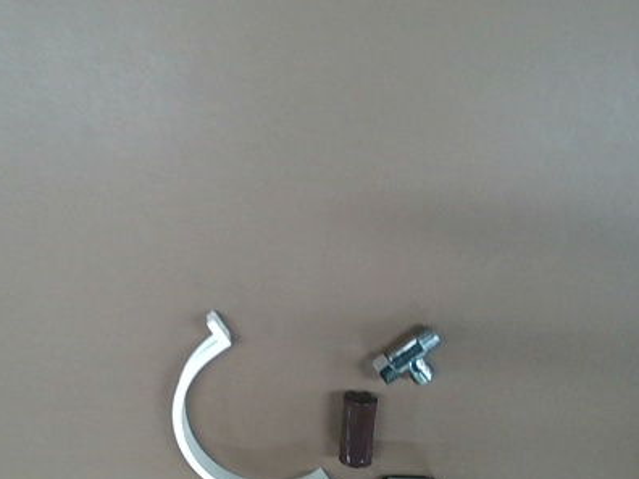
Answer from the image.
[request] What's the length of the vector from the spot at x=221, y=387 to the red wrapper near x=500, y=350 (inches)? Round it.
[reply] Red wrapper not found.
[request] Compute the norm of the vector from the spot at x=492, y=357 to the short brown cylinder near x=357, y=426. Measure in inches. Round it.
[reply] Approx. 5 in.
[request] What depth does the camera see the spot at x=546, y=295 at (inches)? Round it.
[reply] Approx. 21 in.
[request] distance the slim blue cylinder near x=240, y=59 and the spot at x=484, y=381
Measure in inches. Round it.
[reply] Not in view.
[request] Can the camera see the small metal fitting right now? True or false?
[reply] True.
